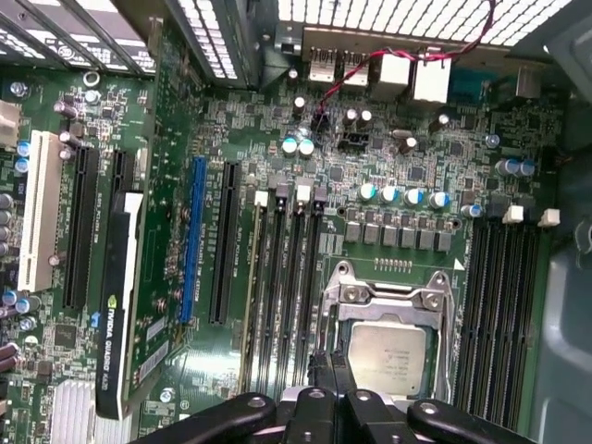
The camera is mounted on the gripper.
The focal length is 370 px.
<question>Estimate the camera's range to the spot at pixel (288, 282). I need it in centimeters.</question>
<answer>20.5</answer>
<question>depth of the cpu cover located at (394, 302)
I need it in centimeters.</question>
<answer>20.4</answer>
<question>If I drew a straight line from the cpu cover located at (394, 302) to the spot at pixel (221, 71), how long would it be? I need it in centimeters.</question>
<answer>15.3</answer>
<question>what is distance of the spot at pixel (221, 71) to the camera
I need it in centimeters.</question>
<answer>18.4</answer>
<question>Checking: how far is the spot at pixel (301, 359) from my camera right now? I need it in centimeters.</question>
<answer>20.6</answer>
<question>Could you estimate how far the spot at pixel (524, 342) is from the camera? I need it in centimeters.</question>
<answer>20.7</answer>
